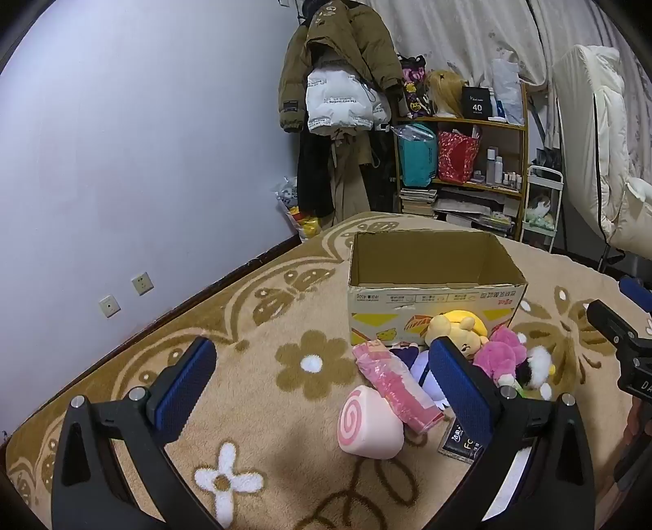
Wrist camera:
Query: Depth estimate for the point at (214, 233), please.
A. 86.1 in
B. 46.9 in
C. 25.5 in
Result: B. 46.9 in
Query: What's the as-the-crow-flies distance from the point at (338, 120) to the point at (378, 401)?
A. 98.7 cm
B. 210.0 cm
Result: A. 98.7 cm
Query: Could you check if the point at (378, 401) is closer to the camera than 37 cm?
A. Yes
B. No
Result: A. Yes
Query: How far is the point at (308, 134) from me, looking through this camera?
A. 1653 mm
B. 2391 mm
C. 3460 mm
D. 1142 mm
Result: D. 1142 mm
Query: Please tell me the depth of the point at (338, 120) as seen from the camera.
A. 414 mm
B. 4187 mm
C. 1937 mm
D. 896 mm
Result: D. 896 mm
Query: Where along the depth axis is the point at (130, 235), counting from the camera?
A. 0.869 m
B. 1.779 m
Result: A. 0.869 m
